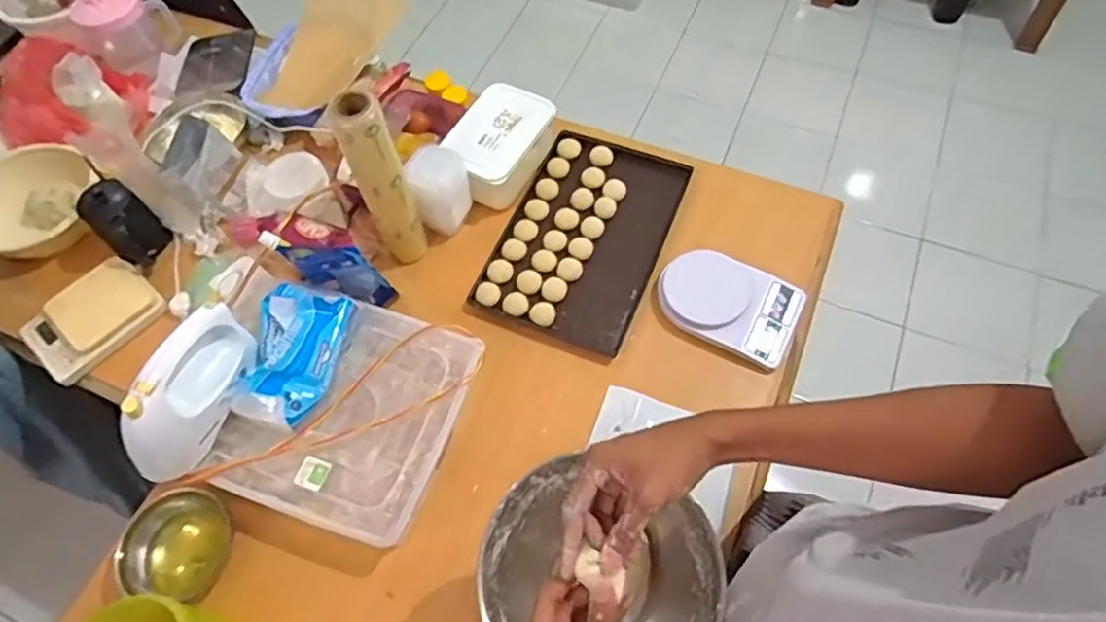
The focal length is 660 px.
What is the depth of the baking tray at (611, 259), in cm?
103.5
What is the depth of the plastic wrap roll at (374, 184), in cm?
91.9
